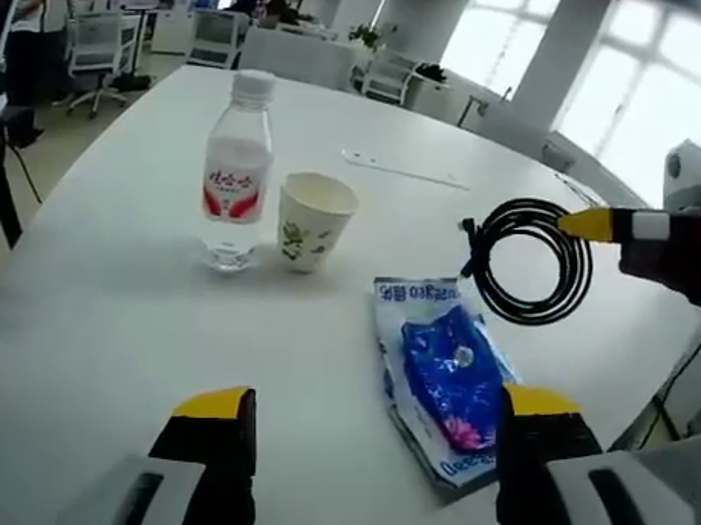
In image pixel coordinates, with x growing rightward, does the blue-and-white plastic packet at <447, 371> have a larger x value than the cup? yes
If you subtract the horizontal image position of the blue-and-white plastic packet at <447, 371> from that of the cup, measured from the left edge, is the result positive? no
